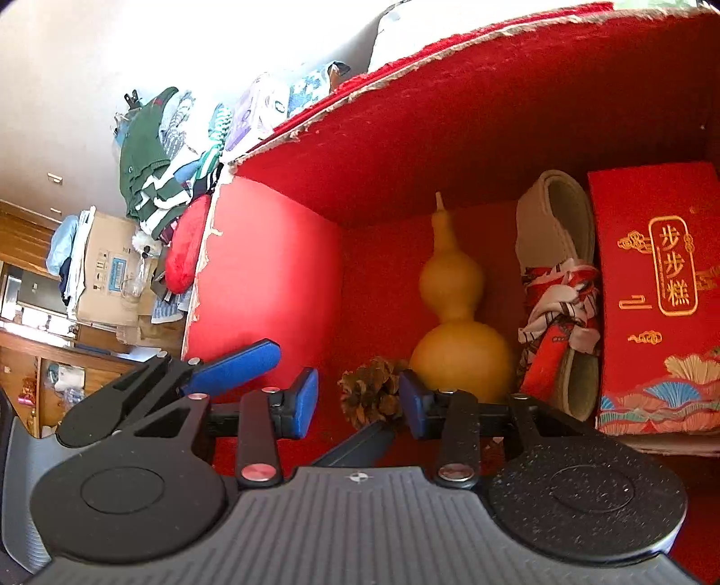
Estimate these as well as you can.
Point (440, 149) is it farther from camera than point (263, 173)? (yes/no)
no
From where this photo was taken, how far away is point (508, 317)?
7.6 inches
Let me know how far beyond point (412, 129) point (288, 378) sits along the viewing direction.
3.3 inches
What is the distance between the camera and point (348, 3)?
16.0 inches
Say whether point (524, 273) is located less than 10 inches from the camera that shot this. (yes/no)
yes
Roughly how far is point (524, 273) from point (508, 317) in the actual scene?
1.3 inches
